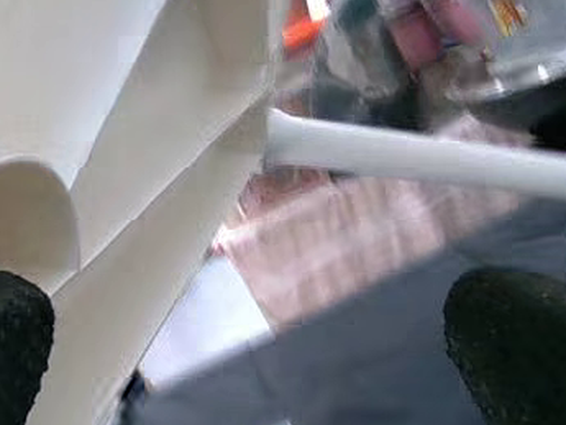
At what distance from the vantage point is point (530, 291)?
0.089 metres

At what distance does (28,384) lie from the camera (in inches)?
3.48

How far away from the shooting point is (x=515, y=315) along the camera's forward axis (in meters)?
0.089

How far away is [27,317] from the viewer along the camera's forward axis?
0.284ft

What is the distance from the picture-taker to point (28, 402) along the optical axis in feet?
0.293

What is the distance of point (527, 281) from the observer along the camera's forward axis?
92 mm

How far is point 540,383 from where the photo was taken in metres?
0.084
